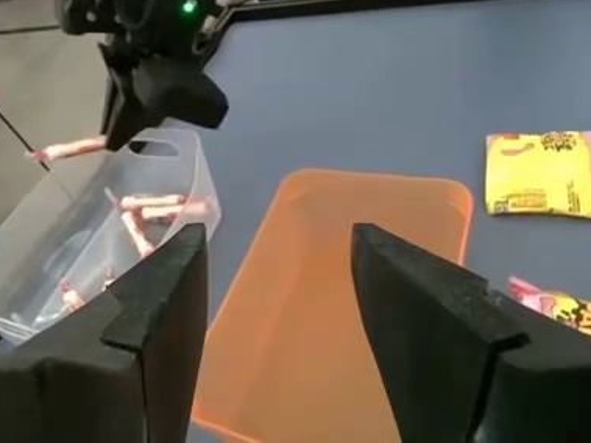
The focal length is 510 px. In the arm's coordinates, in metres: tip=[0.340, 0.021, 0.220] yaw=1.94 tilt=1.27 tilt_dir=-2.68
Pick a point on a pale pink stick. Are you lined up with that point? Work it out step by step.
Pale pink stick: pixel (89, 145)
Going straight down, the gripper lands: below the image
Gap right in the image ≈ -0.173 m
Gap up in the image ≈ 0.271 m
Image right, in the arm's axes = (cos(yaw), sin(yaw)) = (cos(1.94), sin(1.94)) = (-0.361, 0.933)
Image up, in the arm's axes = (-sin(yaw), cos(yaw)) = (-0.933, -0.361)
Move = gap right * image right + gap up * image up = -0.173 * (-0.361, 0.933) + 0.271 * (-0.933, -0.361) = (-0.190, -0.259) m
New position = tip + move = (0.340, 0.021) + (-0.190, -0.259) = (0.150, -0.238) m
Distance to move = sqrt((-0.190)^2 + (-0.259)^2) = 0.321 m
Lined up (within 0.02 m)? 0.321 >= 0.02, so no
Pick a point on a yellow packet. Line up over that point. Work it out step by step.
Yellow packet: pixel (546, 169)
Going straight down, the gripper lands: below the image
Gap right in the image ≈ 0.167 m
Gap up in the image ≈ 0.212 m
Image right, in the arm's axes = (cos(yaw), sin(yaw)) = (cos(1.94), sin(1.94)) = (-0.361, 0.933)
Image up, in the arm's axes = (-sin(yaw), cos(yaw)) = (-0.933, -0.361)
Move = gap right * image right + gap up * image up = 0.167 * (-0.361, 0.933) + 0.212 * (-0.933, -0.361) = (-0.258, 0.079) m
New position = tip + move = (0.340, 0.021) + (-0.258, 0.079) = (0.082, 0.100) m
Distance to move = sqrt((-0.258)^2 + 0.079^2) = 0.270 m
Lined up to begin with (within 0.02 m)? 0.270 >= 0.02, so no
